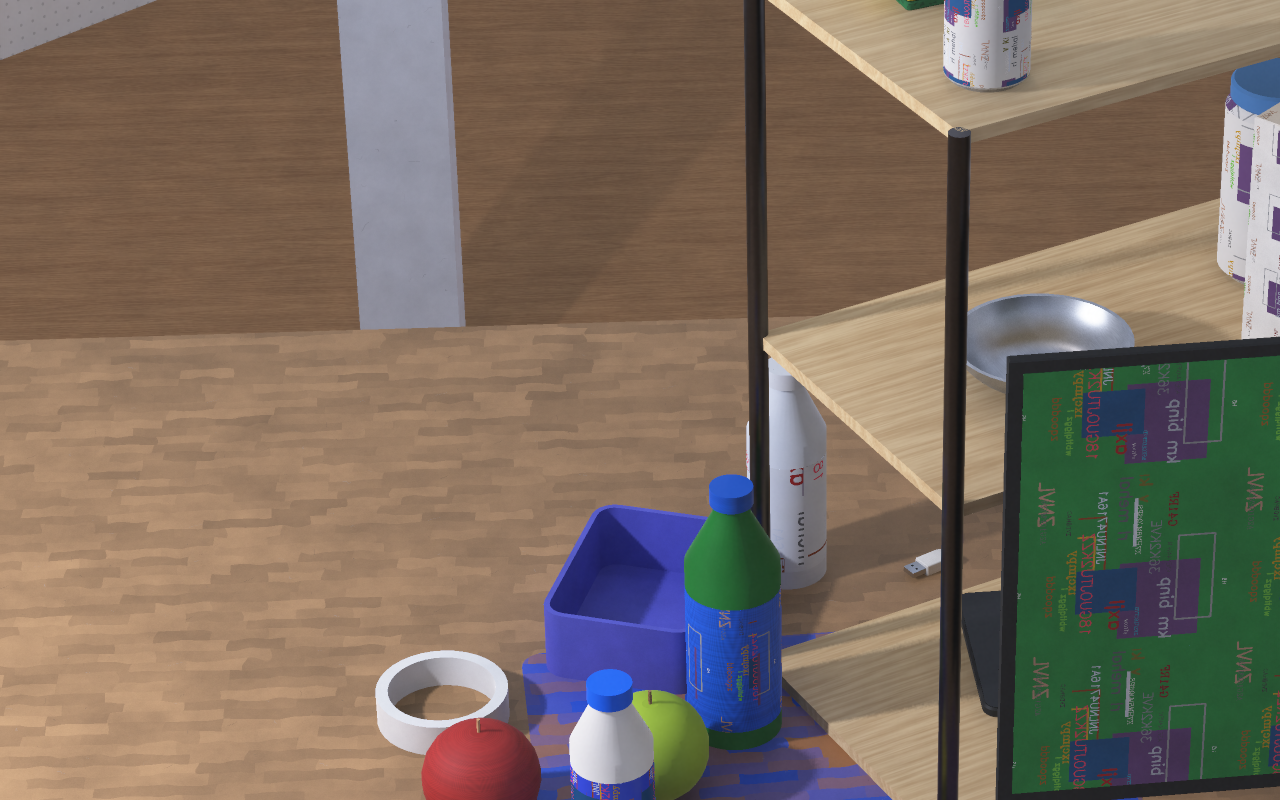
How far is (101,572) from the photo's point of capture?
3013 millimetres

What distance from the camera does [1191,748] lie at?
2566 millimetres

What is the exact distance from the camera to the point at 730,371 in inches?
127.50

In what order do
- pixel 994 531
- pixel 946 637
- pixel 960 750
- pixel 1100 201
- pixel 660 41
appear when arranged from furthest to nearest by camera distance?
pixel 660 41 → pixel 1100 201 → pixel 994 531 → pixel 960 750 → pixel 946 637

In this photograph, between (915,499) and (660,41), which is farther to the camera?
(660,41)

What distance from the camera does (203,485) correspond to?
311.3 centimetres

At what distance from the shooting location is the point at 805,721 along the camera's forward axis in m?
2.829

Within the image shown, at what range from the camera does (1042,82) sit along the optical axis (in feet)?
8.090

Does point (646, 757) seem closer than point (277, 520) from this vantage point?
Yes

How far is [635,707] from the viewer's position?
8.942ft

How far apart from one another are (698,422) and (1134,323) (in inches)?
20.64

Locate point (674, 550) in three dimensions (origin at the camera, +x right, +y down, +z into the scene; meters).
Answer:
(0.025, 0.111, 2.978)

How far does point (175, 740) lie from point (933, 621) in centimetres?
54.9

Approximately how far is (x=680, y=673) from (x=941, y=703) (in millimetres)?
281

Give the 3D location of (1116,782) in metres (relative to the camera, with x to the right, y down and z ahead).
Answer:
(0.304, 0.244, 2.574)

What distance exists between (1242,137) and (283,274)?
2.091m

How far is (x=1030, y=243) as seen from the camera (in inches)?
183.63
